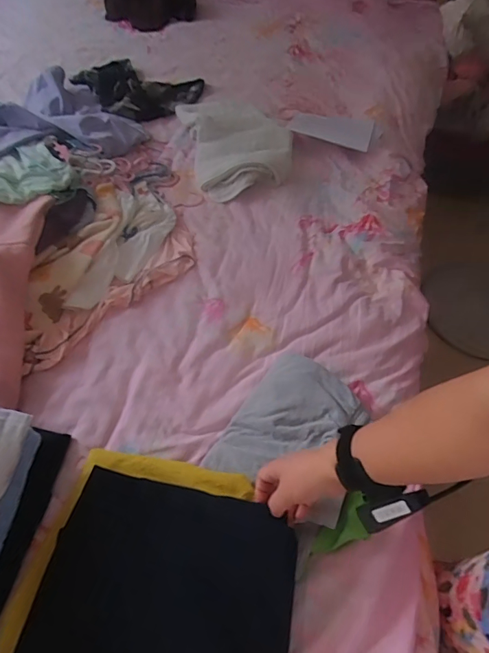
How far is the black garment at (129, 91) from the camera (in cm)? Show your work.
Edge pixels: (79, 72), (196, 103)
True span ~ 32.1 cm
Span in pixels = sqrt((196 - 79)**2 + (103 - 72)**2) = 121 px
Focal length ~ 430 px
Depth = focal length * true span / span in pixels = 430 * 32.1 / 121 = 114.1 cm
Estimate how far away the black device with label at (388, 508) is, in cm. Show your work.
Edge pixels: (361, 522), (425, 490)
True span ~ 7.4 cm
Span in pixels = sqrt((425 - 361)**2 + (522 - 490)**2) = 72 px
Depth = focal length * true span / span in pixels = 430 * 7.4 / 72 = 44.2 cm
